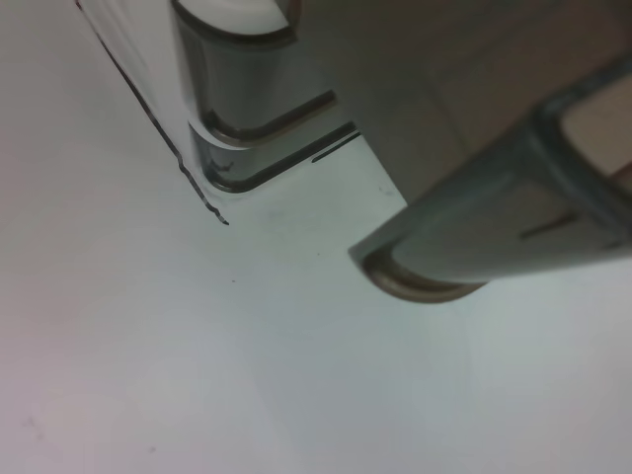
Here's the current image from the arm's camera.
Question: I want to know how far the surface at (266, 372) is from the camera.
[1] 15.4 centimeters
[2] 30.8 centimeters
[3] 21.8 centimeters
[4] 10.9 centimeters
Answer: [2] 30.8 centimeters

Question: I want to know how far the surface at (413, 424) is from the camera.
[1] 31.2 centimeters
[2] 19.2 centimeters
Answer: [1] 31.2 centimeters

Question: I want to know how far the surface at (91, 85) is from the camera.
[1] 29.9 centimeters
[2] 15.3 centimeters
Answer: [1] 29.9 centimeters

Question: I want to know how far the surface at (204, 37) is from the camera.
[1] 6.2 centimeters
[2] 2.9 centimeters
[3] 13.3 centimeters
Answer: [3] 13.3 centimeters

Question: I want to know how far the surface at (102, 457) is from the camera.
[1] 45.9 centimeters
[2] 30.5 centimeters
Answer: [2] 30.5 centimeters

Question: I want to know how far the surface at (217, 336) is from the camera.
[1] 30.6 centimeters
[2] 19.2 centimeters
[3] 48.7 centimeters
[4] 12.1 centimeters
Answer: [1] 30.6 centimeters

